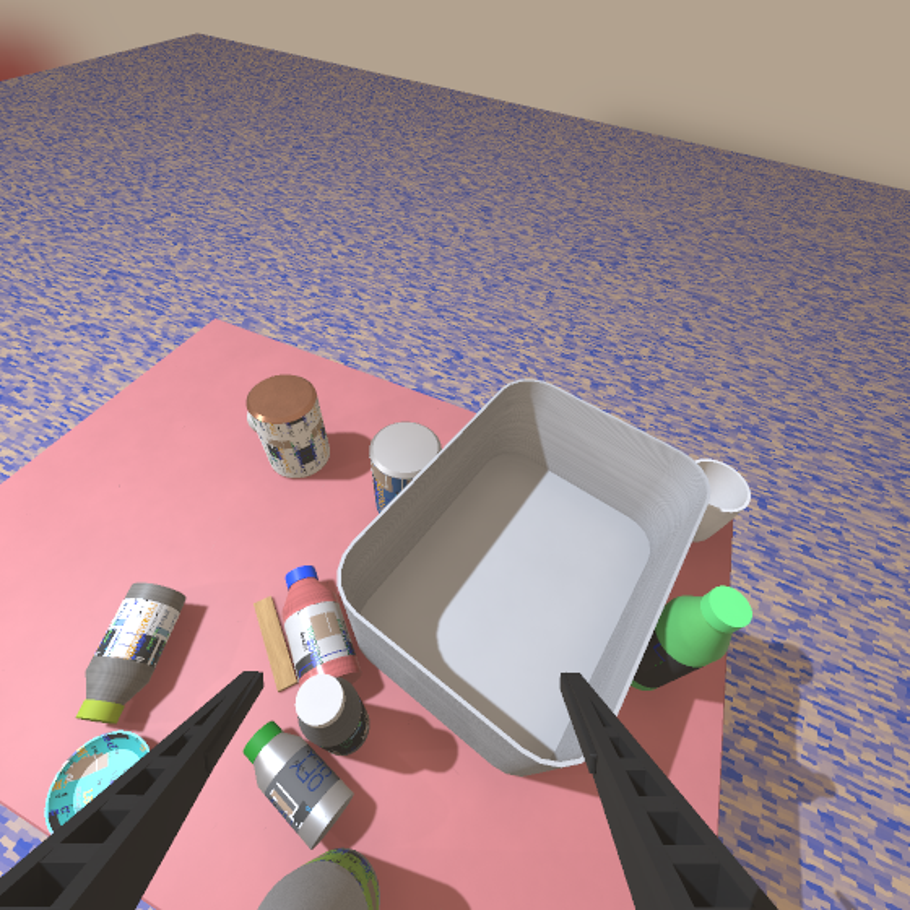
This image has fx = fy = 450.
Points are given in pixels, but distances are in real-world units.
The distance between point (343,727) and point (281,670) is 5.6 inches.
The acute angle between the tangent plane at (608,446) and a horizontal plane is 90°.
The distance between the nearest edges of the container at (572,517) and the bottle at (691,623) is 0.2 inches.
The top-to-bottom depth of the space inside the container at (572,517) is 5.2 inches.
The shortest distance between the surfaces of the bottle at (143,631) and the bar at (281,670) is 2.4 inches.
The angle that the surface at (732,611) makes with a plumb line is 90°.
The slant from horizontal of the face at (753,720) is 0°.
